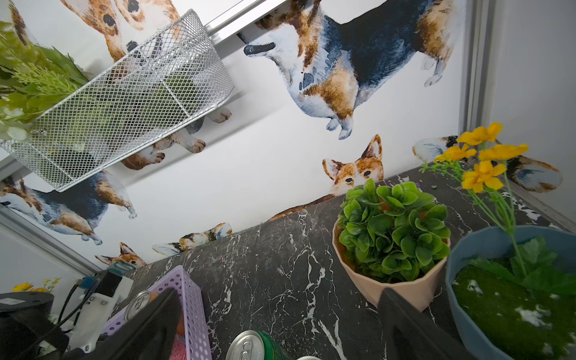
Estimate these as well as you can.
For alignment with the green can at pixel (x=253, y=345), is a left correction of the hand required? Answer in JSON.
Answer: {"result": true}
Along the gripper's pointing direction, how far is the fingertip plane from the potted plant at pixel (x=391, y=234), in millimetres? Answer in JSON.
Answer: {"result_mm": 126}
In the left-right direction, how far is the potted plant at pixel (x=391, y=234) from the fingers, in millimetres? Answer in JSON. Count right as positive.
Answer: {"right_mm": 130}
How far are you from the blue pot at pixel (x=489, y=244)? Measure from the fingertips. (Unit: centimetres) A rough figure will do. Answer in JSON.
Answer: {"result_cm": 27}
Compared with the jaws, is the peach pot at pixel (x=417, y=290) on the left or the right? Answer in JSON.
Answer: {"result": "right"}
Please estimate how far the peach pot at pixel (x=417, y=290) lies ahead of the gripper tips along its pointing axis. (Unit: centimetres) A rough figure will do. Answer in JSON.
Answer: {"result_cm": 9}
